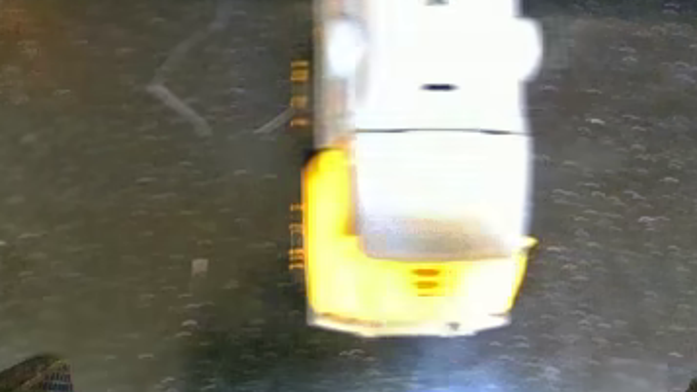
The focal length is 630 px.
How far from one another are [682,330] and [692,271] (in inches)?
0.79

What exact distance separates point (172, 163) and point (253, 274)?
0.04 meters

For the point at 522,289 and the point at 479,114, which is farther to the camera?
the point at 522,289

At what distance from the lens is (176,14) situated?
8.36 inches

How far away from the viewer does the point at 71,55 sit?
20.8 cm

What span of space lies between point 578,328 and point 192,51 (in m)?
0.16

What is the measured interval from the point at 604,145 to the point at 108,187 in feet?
0.55

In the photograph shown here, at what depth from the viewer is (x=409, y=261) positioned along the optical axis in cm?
14.3

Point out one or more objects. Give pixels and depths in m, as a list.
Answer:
- toy truck [418, 135]: 0.141 m

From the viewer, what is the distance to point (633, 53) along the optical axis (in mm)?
223

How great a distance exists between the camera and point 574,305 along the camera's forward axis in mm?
209

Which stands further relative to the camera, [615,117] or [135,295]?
[615,117]

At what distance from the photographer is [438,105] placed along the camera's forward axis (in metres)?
0.14

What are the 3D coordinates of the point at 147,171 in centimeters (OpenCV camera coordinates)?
(-6.5, -0.8, 20.4)

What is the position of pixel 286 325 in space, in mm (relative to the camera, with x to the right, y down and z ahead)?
(-20, 41, 201)

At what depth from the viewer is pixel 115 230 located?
0.659ft

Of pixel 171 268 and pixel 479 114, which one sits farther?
pixel 171 268

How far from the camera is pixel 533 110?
0.22 meters
